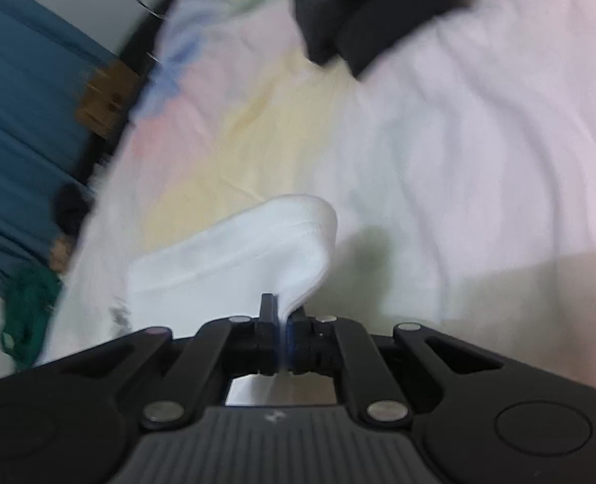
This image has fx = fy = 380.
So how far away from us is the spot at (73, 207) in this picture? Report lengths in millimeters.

Approximately 1285 mm.

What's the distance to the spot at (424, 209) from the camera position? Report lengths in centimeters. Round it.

Approximately 22 cm.

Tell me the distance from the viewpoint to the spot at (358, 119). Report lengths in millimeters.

Approximately 291 mm.

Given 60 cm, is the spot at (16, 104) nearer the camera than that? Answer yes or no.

No.

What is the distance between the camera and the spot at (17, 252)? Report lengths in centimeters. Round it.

Approximately 143 cm.

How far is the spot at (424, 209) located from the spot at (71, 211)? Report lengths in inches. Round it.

Approximately 56 in.

